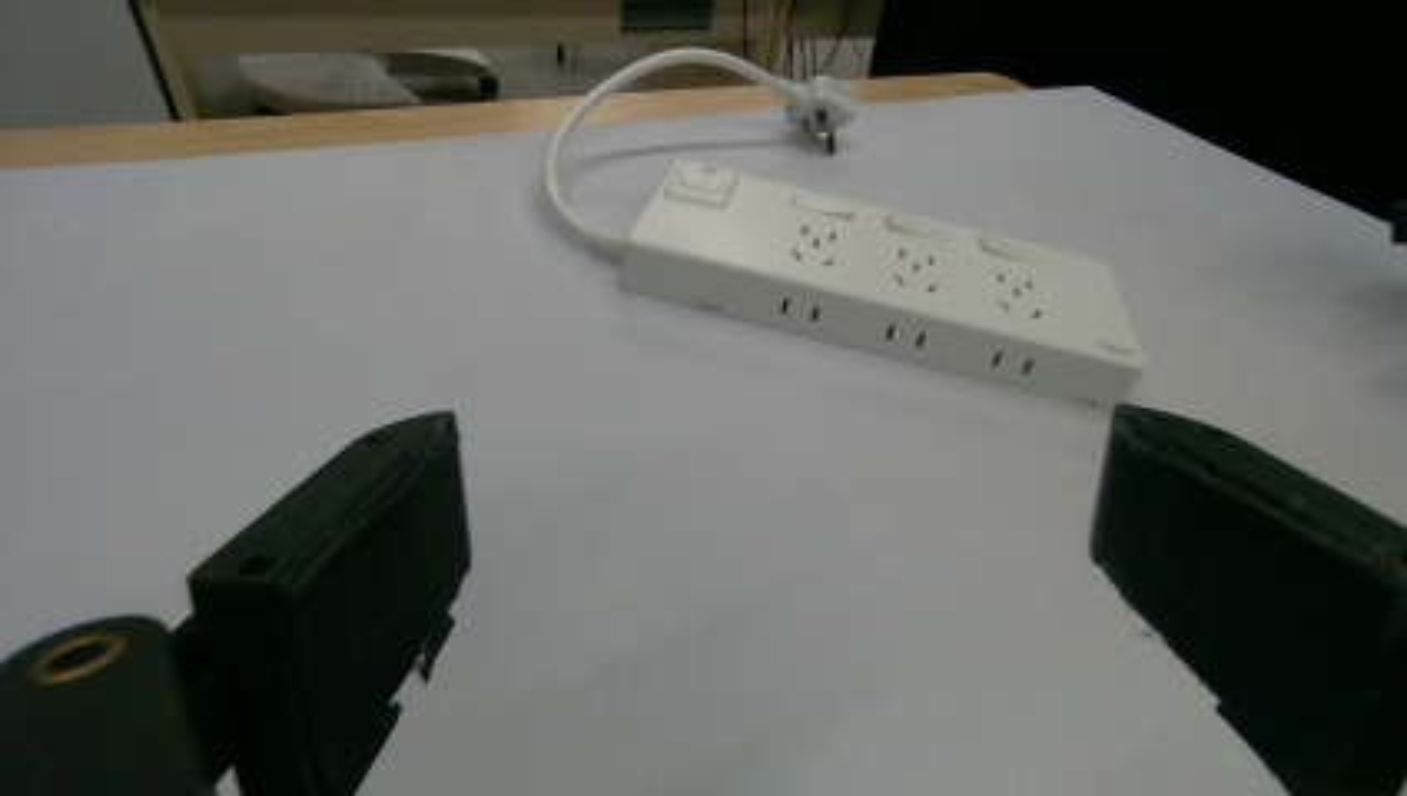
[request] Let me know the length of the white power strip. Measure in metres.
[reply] 0.211
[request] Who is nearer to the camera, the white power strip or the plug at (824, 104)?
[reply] white power strip
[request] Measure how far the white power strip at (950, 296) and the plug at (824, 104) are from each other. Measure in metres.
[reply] 0.193
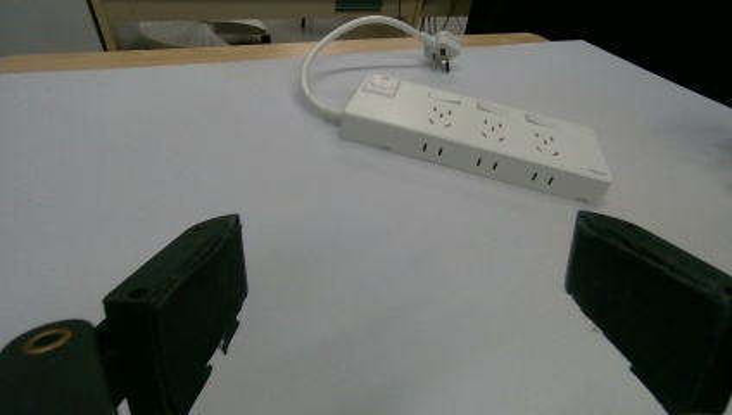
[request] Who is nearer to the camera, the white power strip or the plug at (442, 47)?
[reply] white power strip
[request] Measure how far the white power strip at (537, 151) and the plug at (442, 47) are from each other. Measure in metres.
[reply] 0.202
